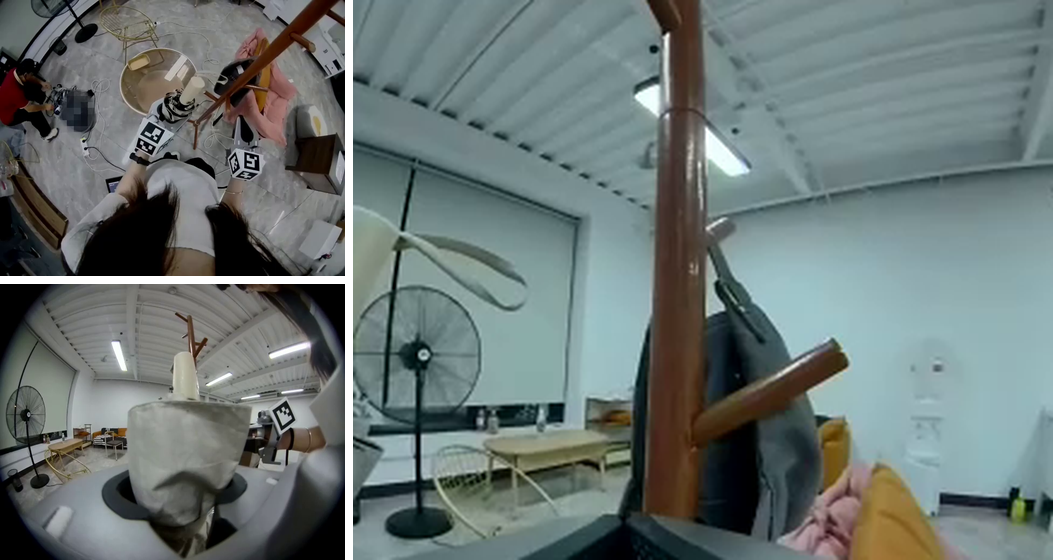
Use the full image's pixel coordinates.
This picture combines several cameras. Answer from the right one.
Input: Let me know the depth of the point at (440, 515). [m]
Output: 1.43
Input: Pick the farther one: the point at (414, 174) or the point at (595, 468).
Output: point at (595, 468)
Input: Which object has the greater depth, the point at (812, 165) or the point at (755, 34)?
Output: point at (812, 165)
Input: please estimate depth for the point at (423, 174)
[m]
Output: 2.33
